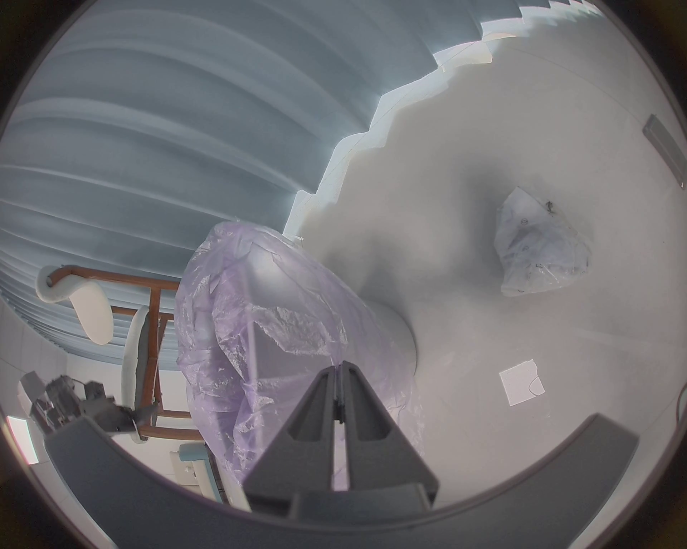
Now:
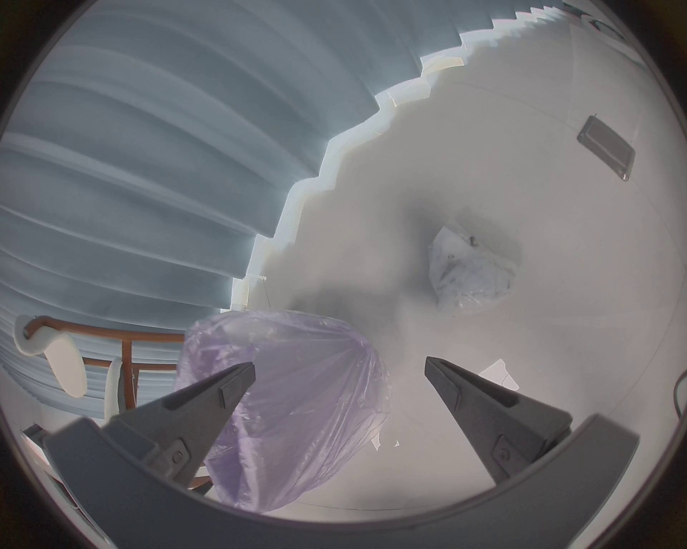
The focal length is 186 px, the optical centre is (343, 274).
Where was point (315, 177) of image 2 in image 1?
[365, 132]
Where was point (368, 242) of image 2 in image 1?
[422, 201]
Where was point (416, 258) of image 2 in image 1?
[478, 224]
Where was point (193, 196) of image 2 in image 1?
[233, 143]
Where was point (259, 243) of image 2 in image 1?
[300, 201]
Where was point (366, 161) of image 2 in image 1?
[424, 117]
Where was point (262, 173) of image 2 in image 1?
[308, 125]
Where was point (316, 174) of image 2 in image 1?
[366, 129]
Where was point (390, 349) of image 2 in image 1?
[435, 324]
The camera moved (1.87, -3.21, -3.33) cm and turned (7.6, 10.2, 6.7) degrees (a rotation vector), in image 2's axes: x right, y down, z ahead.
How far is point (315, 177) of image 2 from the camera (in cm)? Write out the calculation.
In image 1: (365, 132)
Lens distortion: too large to triangulate
Depth: about 49.5 cm
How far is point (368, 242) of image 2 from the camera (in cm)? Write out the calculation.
In image 1: (422, 201)
Lens distortion: too large to triangulate
Depth: about 36.0 cm
